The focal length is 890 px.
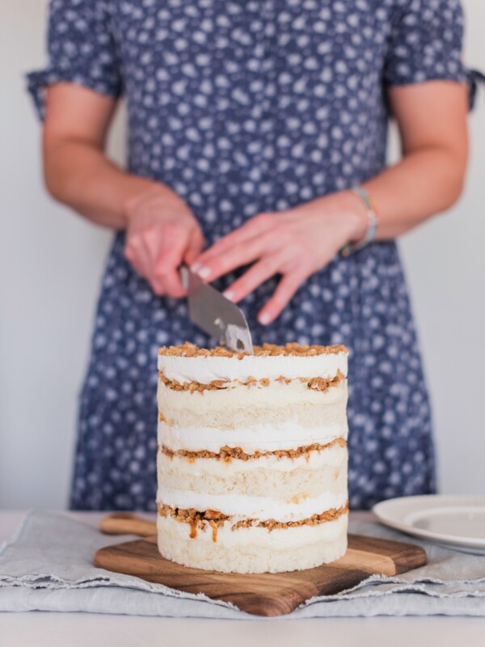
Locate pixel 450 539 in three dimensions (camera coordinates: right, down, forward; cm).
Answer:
(20, 21, 87)

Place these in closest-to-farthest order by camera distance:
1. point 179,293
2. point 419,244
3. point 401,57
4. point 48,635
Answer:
point 48,635, point 179,293, point 401,57, point 419,244

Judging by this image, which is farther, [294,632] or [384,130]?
[384,130]

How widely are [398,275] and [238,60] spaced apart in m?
0.41

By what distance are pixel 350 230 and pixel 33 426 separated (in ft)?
3.64

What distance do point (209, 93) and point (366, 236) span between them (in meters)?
0.31

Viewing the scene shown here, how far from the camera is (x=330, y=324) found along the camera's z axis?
1.31 meters

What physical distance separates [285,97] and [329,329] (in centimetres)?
34

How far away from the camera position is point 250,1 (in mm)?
1302

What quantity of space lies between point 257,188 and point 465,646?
804 mm

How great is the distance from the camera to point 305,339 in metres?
1.31

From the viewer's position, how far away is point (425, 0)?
1343 millimetres

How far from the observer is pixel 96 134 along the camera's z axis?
1.46 meters

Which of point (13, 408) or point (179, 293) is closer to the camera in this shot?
point (179, 293)

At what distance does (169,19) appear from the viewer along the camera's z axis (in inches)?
51.5

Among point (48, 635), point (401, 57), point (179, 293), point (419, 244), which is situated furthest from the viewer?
point (419, 244)

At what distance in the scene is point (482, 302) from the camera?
6.48 feet

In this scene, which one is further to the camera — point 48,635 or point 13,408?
point 13,408

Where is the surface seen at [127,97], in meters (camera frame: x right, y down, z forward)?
(-0.18, -0.36, 1.41)

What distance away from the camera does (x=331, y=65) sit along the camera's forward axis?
4.27 feet

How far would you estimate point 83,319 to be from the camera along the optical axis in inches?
80.3

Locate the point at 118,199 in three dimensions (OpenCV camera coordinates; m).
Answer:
(-0.18, -0.18, 1.28)

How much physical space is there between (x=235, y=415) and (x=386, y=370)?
0.62 meters
